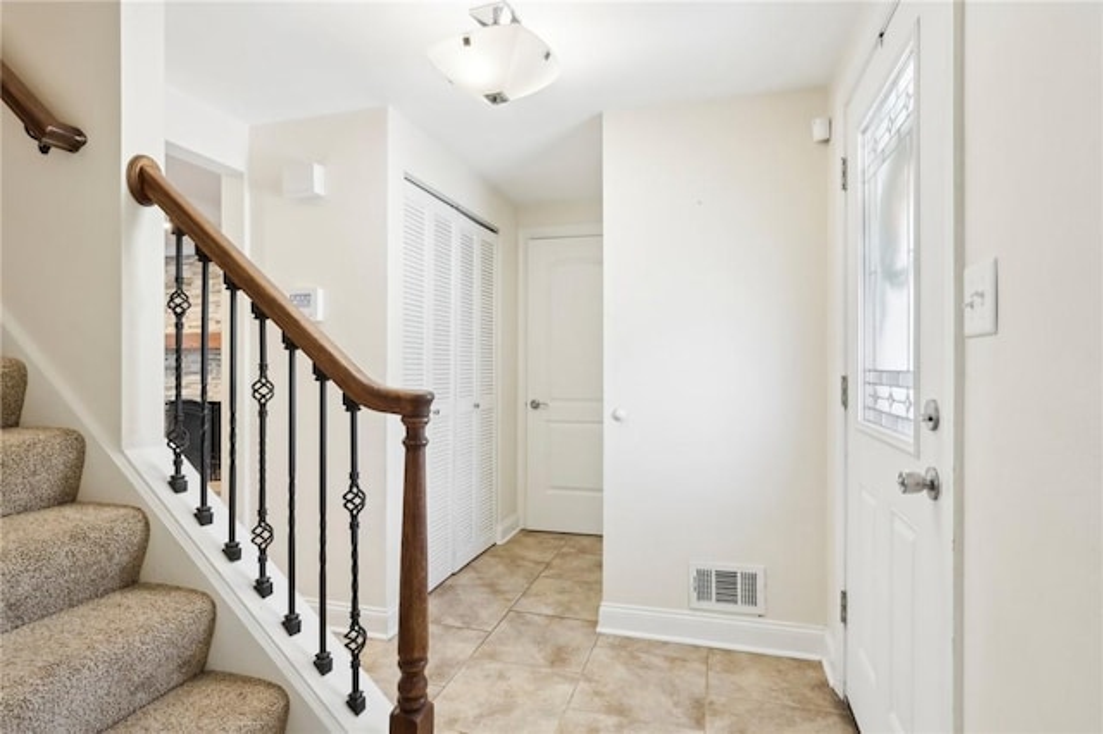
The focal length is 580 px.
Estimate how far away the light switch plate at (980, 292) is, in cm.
100.7
